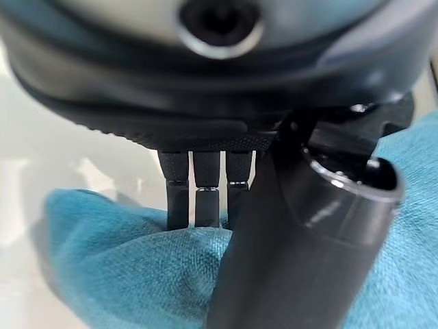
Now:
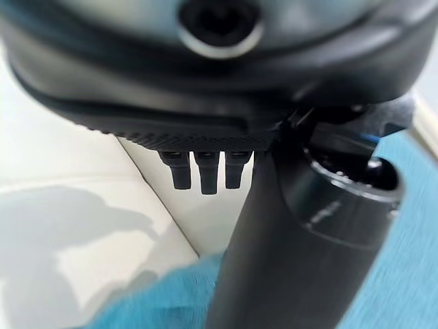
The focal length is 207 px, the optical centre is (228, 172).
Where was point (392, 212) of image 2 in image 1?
on the gripper
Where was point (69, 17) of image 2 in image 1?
on the gripper
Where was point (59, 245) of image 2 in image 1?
hidden
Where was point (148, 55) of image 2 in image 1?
on the gripper
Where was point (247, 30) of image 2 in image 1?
on the gripper
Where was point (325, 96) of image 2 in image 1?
on the gripper
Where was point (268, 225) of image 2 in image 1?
on the gripper
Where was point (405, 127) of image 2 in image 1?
on the gripper
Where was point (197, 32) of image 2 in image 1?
on the gripper
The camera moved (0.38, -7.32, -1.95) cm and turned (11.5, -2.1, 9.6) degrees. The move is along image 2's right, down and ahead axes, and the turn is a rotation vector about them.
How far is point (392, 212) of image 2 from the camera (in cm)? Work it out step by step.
In image 1: it moves with the camera, so can't triangulate
Estimated depth ≈ 6.3 cm
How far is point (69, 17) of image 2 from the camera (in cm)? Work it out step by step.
In image 1: it moves with the camera, so can't triangulate
Estimated depth ≈ 3.9 cm
